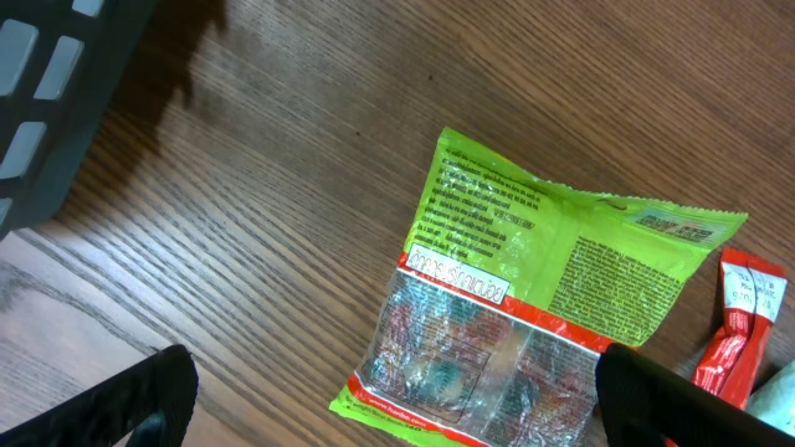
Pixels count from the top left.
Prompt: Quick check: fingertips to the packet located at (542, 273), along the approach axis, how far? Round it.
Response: 9 cm

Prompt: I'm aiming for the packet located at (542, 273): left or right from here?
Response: right

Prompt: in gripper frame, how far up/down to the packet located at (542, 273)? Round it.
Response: down 3 cm

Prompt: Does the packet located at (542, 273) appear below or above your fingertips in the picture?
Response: above

